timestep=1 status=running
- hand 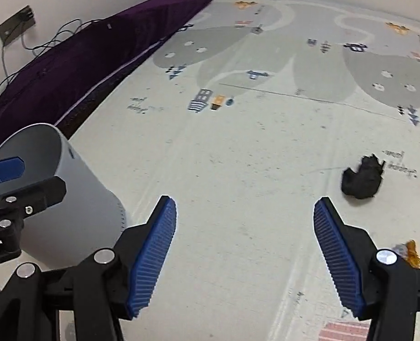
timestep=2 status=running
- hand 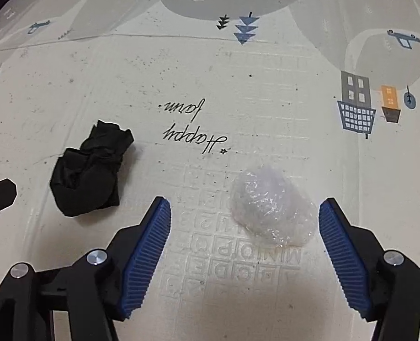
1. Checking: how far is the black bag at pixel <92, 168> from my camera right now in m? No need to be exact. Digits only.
0.28
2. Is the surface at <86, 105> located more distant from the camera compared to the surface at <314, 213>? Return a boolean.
true
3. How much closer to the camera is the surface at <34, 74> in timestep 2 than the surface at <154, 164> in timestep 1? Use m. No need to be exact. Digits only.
0.28
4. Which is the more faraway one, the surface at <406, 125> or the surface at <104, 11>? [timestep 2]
surface at <104, 11>
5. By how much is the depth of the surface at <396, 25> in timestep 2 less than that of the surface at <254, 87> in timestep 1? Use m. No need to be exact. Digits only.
0.45
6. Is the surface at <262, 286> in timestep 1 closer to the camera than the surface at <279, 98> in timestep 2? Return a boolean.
false
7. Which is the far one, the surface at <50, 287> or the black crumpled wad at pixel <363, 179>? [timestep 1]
black crumpled wad at pixel <363, 179>
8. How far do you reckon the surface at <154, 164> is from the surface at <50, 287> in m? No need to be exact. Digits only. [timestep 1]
0.66
